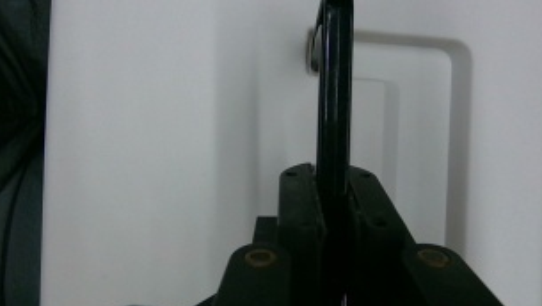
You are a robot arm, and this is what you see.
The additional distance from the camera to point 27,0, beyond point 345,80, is 21.1 centimetres.
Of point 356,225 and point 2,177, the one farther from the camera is point 2,177.
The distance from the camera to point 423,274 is 6.7 centimetres.
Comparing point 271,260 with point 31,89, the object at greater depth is point 31,89.
